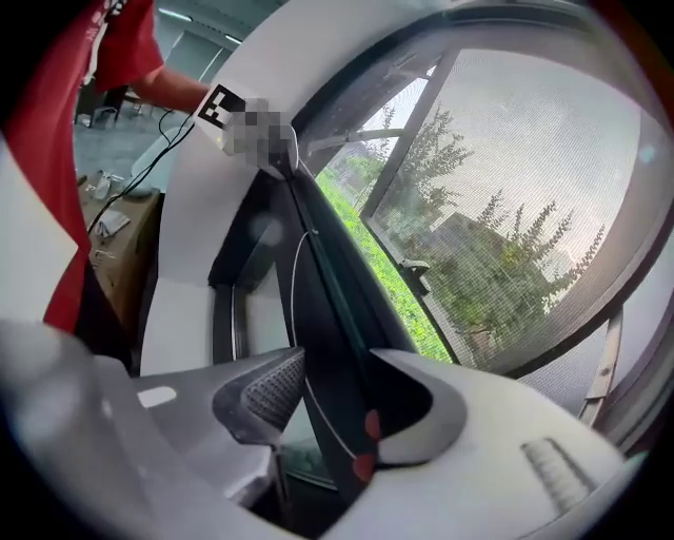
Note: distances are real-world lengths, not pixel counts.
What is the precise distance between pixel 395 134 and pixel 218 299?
97.3cm

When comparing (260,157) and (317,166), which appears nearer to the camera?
(260,157)

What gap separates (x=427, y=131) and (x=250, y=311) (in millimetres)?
1003

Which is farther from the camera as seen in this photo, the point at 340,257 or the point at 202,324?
the point at 202,324

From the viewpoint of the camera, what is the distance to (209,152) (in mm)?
315

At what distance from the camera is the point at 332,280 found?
0.428ft

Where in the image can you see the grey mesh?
[527, 190]

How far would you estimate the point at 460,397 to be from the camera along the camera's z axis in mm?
42

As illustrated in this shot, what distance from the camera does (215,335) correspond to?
21.95 inches

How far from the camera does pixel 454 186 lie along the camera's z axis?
0.34 metres

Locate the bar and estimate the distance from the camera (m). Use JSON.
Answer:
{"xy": [326, 315], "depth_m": 0.122}

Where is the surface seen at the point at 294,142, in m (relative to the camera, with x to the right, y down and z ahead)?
(-0.068, -0.214, 0.225)

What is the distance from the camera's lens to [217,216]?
18.13 inches

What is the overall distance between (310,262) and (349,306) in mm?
53

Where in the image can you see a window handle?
(416, 273)

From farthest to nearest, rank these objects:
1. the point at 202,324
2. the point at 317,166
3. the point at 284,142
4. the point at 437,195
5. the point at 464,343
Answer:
the point at 202,324
the point at 317,166
the point at 437,195
the point at 464,343
the point at 284,142

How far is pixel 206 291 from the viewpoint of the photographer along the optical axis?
0.66m

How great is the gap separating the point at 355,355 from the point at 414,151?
1.971ft

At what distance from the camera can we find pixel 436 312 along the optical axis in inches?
14.76

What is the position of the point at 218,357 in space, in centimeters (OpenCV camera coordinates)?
(-46.9, 35.3, 52.0)
